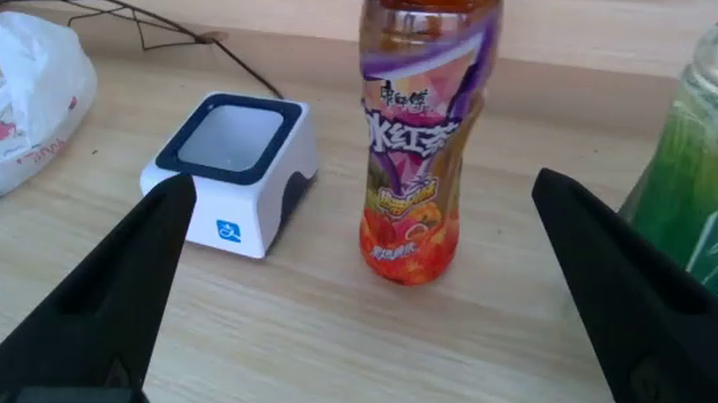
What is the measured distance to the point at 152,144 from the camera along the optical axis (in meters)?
0.419

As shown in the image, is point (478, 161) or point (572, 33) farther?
point (572, 33)

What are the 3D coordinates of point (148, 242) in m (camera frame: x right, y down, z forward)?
(-0.045, 0.009, 0.090)

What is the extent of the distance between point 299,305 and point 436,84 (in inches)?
6.62

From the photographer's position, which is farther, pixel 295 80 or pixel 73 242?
pixel 295 80

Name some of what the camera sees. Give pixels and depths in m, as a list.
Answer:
- orange bottle (421, 121): 0.199 m
- scanner (235, 173): 0.283 m
- green-label bottle (710, 162): 0.167 m

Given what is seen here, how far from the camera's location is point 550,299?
282 millimetres

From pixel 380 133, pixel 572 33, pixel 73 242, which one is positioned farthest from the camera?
pixel 572 33

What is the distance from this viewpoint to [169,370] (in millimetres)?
252

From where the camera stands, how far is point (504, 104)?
439 mm

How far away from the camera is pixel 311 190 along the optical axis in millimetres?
359

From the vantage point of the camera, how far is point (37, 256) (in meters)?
0.318

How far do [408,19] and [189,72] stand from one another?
1.425 feet

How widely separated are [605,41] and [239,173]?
0.404 metres

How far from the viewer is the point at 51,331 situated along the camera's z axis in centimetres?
6.8

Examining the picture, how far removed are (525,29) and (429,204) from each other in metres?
0.329

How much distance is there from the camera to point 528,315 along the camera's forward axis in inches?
10.82

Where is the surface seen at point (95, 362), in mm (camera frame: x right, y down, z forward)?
(-43, 26, 68)
